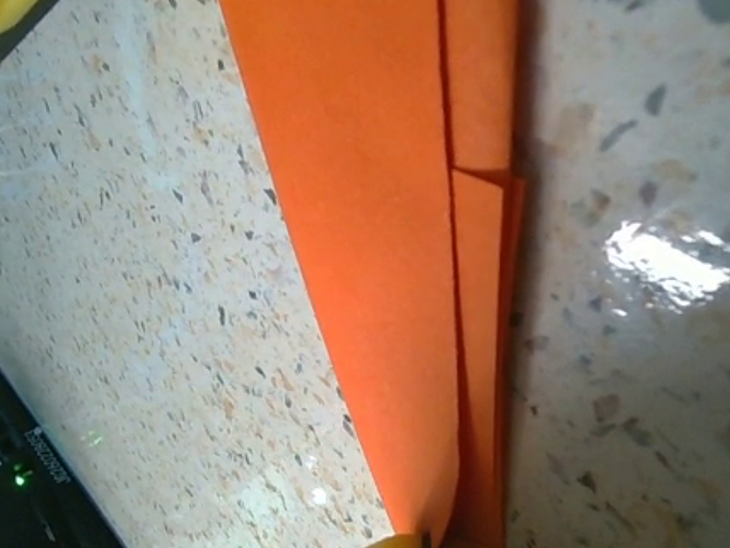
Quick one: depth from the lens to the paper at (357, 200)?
~7.4 centimeters
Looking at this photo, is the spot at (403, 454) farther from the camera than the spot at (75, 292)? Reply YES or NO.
NO
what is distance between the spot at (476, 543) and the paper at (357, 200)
~4.5 centimeters
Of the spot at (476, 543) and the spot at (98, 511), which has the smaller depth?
the spot at (476, 543)
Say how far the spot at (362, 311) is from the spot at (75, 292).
~14.5 centimeters
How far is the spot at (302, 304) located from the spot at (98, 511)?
~27.3 centimeters
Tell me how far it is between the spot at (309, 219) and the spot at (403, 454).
~3.1 centimeters
